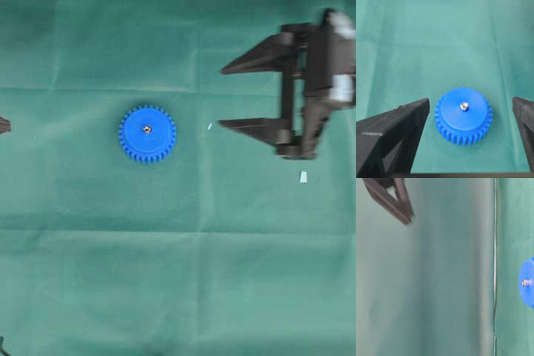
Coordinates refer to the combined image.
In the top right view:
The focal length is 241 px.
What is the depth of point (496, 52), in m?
0.49
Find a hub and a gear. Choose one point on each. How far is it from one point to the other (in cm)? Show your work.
Hub: at (463, 106), depth: about 36.9 cm
Gear: at (462, 116), depth: about 36.6 cm
Gap in the image plane: about 1.4 cm
Depth gap = 36.9 - 36.6 = 0.3 cm
Total distance = sqrt(gap in the image plane^2 + depth gap^2) = sqrt(1.4^2 + 0.3^2) = 1.4 cm
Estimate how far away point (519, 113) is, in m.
0.15
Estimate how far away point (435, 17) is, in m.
0.52
